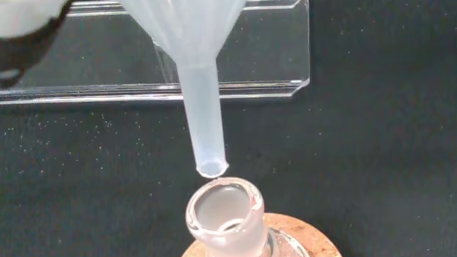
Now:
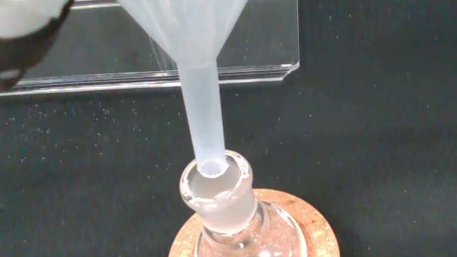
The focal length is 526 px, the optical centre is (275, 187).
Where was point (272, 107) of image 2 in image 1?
[280, 124]
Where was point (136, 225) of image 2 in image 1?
[137, 245]
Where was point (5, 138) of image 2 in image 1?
[3, 150]
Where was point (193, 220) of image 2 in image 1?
[197, 244]
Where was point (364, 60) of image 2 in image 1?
[376, 77]
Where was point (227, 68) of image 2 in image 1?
[234, 83]
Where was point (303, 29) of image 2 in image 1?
[313, 44]
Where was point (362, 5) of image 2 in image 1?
[374, 20]
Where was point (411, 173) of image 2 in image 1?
[424, 198]
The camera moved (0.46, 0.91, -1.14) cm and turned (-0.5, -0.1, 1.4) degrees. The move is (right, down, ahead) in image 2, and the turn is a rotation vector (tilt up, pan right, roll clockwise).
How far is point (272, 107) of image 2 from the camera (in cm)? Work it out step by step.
Same point in image 1: (280, 124)
Lens distortion: small
Corrected for the turn = (280, 124) rotated by (0.5, 0.1, -1.4) degrees = (279, 119)
Shift in y = 119 - 107 = 12 px
Pixels from centre = 119 - 187 = -68 px
Depth = (focal length * move down - pixels from centre * move ahead) / shift = (526 * 0.91 - (-68) * (-1.14)) / 12 = (478.66 - 77.52) / 12 = 401.14 / 12 = 33.4 cm
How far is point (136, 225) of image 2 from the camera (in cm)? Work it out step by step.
Same point in image 1: (137, 245)
Lens distortion: small
Corrected for the turn = (137, 245) rotated by (0.5, 0.1, -1.4) degrees = (140, 244)
Shift in y = 244 - 225 = 19 px
Pixels from centre = 244 - 187 = 57 px
Depth = (focal length * move down - pixels from centre * move ahead) / shift = (526 * 0.91 - 57 * (-1.14)) / 19 = (478.66 - (-64.98)) / 19 = 543.64 / 19 = 28.6 cm
